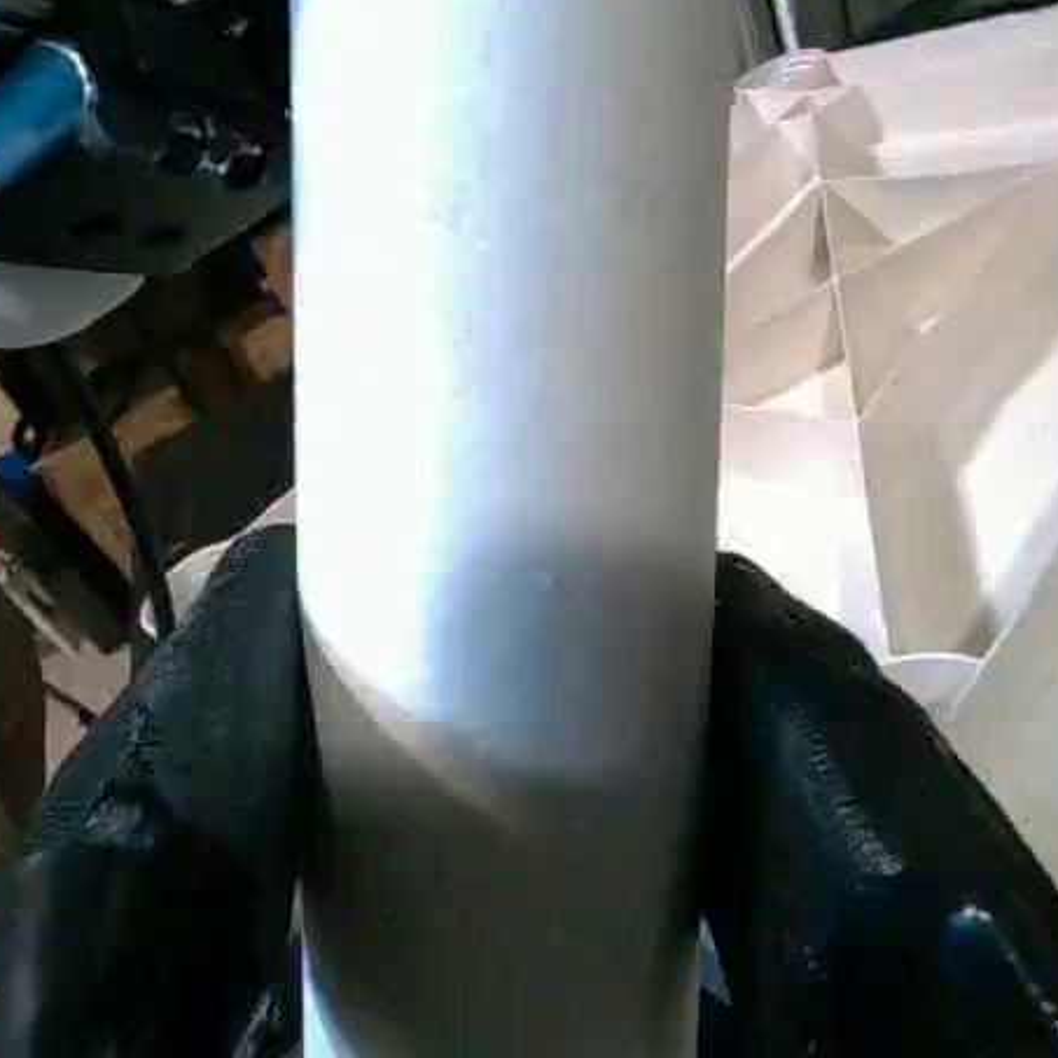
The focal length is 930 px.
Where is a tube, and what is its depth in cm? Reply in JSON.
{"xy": [512, 99], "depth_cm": 6.7}
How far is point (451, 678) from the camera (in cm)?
7.4
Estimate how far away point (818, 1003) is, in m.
0.067
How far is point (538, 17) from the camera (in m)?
0.066
